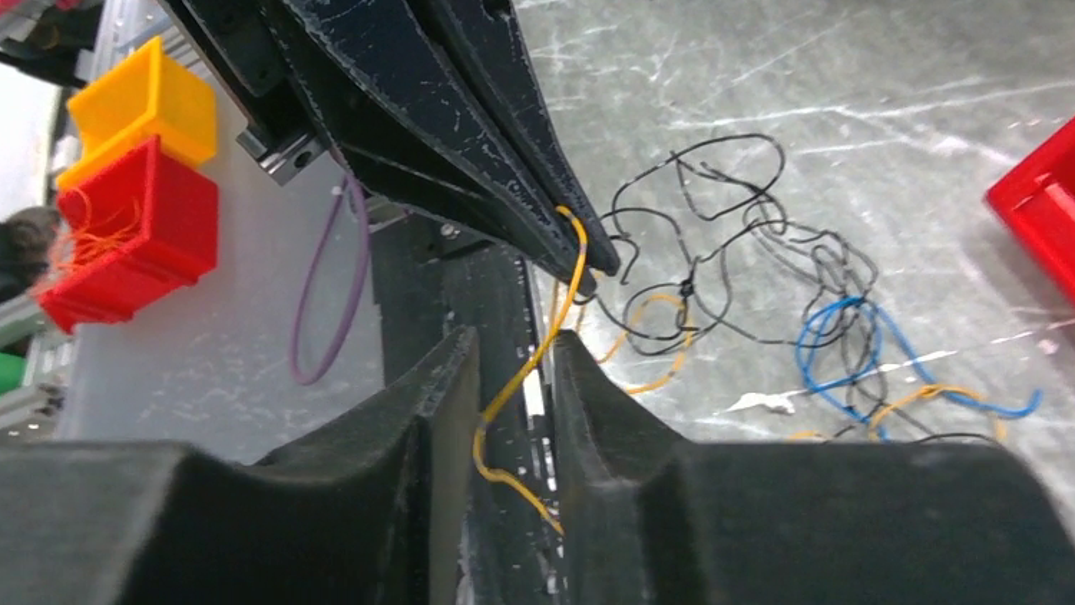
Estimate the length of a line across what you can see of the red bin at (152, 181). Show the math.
Physical size ≈ 13.4 cm
Opposite edges: (88, 180), (159, 297)
Size in pixels = √((159 - 88)² + (297 - 180)²) = 137 px
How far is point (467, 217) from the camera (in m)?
0.185
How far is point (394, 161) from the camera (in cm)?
16.7
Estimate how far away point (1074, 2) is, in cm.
35.0
